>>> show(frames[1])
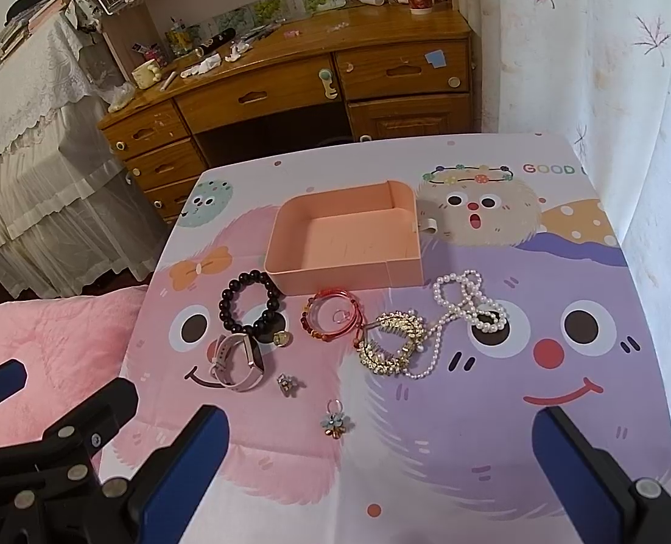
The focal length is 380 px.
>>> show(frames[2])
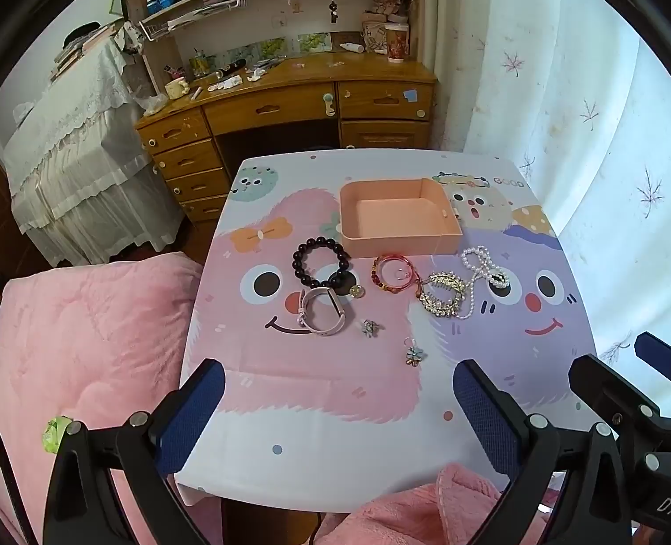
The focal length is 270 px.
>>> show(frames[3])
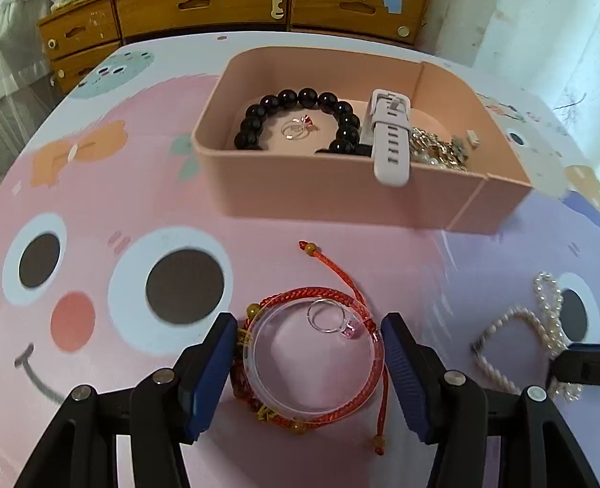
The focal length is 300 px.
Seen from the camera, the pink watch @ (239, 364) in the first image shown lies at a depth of 40.9 centimeters.
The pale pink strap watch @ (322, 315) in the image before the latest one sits 36.7 centimeters from the camera.
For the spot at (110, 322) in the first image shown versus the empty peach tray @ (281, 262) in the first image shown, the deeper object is the spot at (110, 322) in the first image shown.
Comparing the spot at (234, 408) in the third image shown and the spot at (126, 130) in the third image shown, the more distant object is the spot at (126, 130) in the third image shown.
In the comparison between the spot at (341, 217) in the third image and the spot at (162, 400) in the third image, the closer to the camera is the spot at (162, 400) in the third image.
